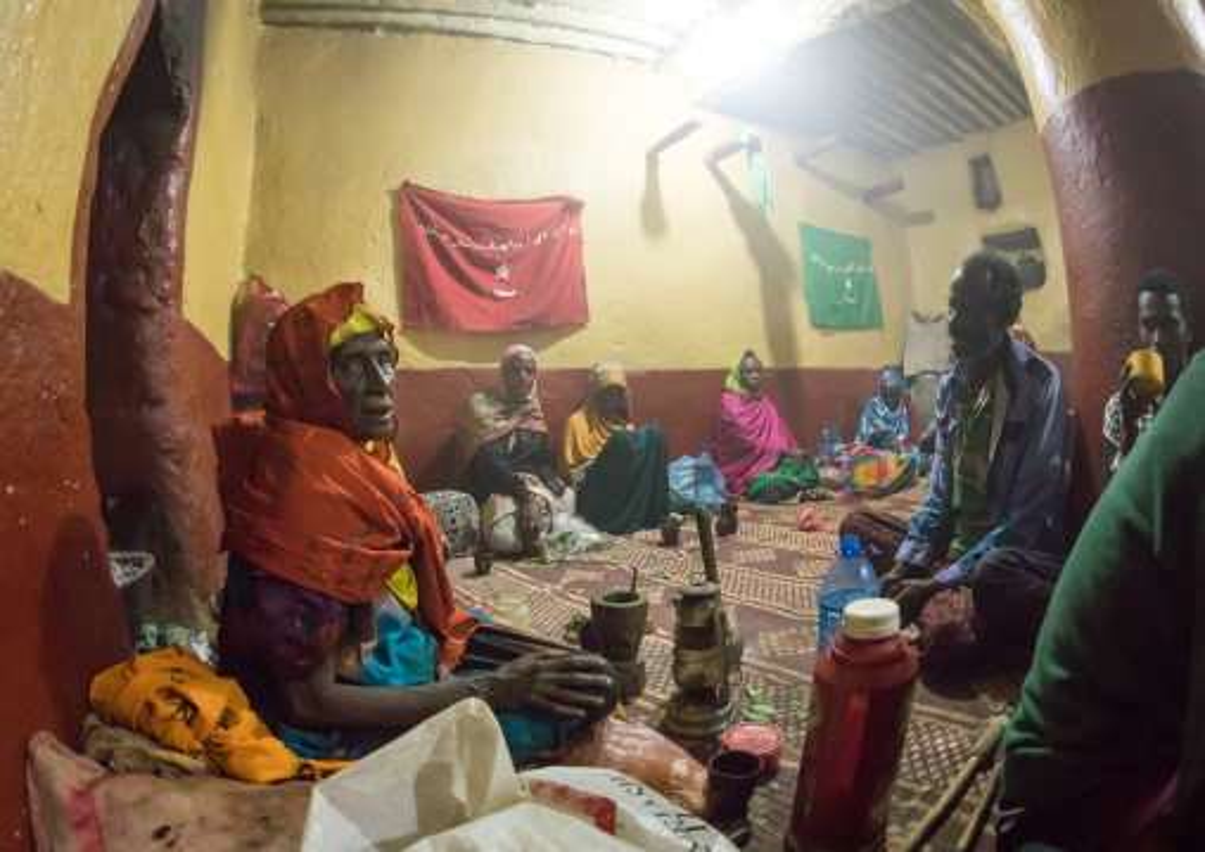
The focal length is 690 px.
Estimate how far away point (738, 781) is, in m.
1.660
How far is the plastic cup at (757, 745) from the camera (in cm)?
193.2
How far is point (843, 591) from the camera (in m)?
2.369
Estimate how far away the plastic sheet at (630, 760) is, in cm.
173.0
